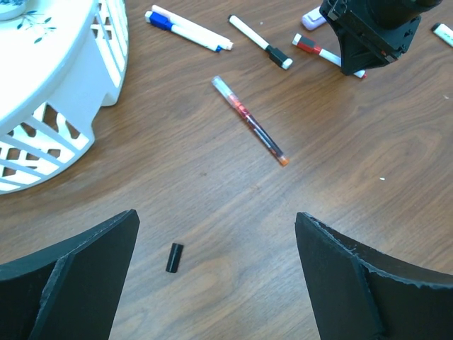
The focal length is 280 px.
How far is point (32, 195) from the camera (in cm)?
31.0
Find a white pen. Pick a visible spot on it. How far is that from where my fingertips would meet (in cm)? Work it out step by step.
Where the fingertips would meet: at (215, 218), depth ≈ 14.8 cm
White pen: at (158, 20), depth ≈ 36.6 cm
Forward = object depth - fingertip depth = 36.6 - 14.8 = 21.8 cm
Right of the fingertips ≈ -8.9 cm
Down from the fingertips ≈ -22.7 cm
Straight-line distance = √(forward² + right² + down²) = √(21.8² + (-8.9)² + (-22.7)²) = 32.7 cm
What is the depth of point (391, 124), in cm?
36.8
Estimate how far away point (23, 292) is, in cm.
6.6
